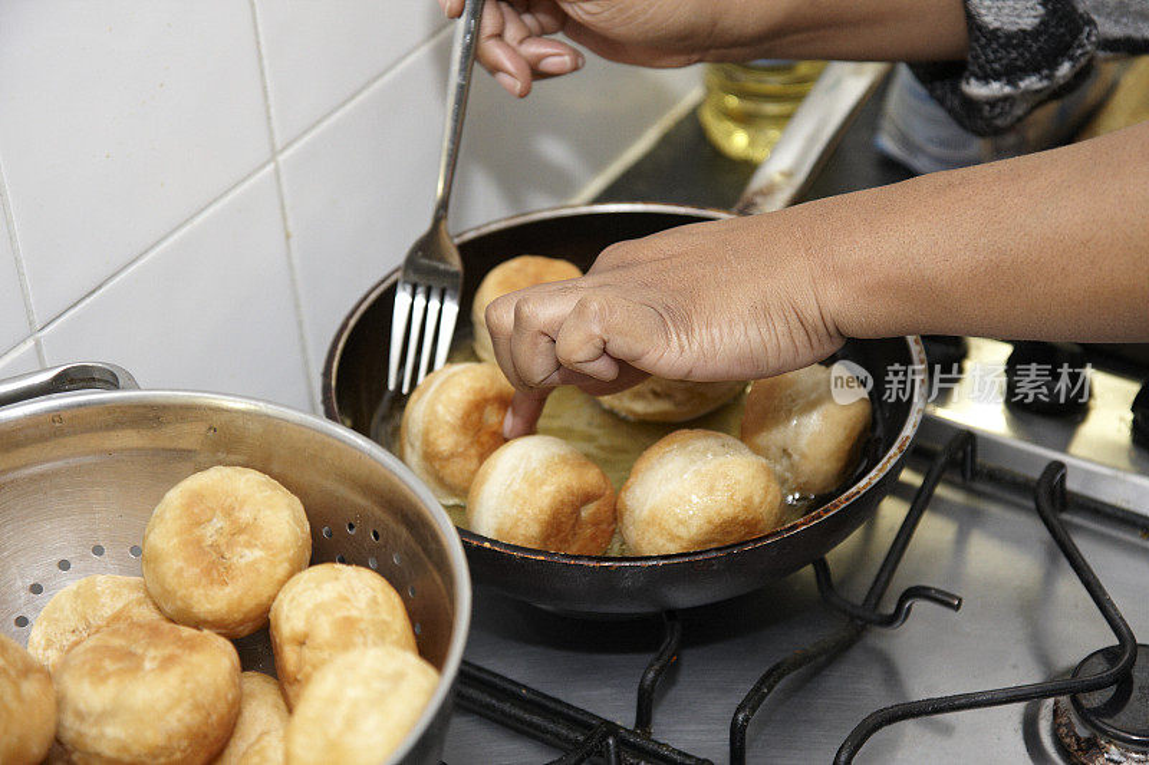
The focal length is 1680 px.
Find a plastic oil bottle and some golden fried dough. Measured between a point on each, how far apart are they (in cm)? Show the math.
Plastic oil bottle: at (753, 104), depth ≈ 106.2 cm
Golden fried dough: at (224, 548), depth ≈ 59.1 cm
Difference in the image plane ≈ 33.3 cm
Depth difference = 106.2 - 59.1 = 47.1 cm
Total distance = √(difference in the image plane² + depth difference²) = √(33.3² + 47.1²) = 57.7 cm
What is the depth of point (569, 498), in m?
0.692
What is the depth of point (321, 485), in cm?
61.0
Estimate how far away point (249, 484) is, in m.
0.598
